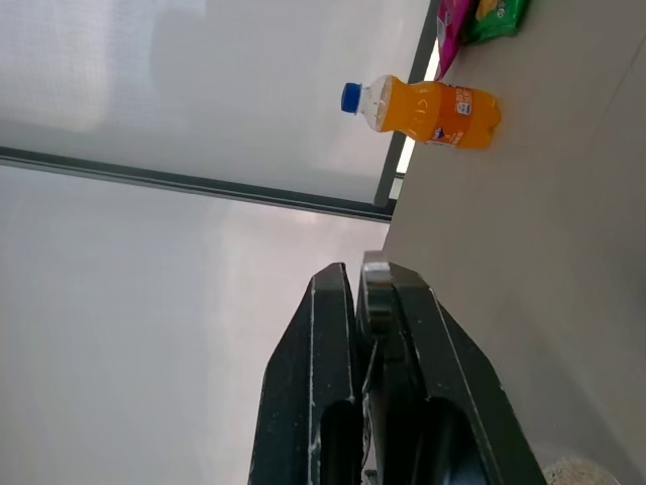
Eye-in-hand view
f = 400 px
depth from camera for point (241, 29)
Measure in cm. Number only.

71.0

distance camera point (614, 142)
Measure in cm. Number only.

25.7

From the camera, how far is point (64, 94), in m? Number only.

0.782

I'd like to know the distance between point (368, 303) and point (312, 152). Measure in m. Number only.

0.813

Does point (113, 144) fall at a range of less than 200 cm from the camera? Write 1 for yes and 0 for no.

1

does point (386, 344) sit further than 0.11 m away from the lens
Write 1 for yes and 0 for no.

0

